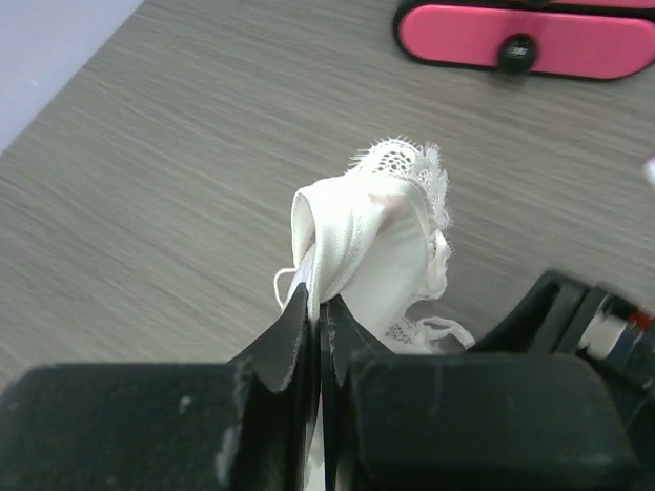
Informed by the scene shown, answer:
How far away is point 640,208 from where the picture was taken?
0.28 m

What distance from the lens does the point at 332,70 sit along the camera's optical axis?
37.1 cm

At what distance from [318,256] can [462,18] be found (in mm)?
260

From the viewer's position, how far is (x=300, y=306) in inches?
4.90

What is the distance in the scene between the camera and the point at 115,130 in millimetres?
385

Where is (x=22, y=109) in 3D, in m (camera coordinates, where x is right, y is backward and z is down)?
(-0.305, -0.410, -0.136)

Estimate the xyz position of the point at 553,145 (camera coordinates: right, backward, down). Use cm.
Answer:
(16.9, -30.8, -7.5)

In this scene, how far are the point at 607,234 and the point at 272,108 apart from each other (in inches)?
10.92

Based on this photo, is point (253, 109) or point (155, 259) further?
point (253, 109)

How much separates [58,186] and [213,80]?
0.17m

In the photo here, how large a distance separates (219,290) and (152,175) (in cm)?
13.0

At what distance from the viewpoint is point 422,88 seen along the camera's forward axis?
0.35m

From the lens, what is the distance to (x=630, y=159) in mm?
294

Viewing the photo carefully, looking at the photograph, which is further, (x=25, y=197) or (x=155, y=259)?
(x=25, y=197)

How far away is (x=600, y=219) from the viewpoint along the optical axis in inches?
11.04

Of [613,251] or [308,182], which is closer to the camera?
[613,251]

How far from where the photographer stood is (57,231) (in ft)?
1.15
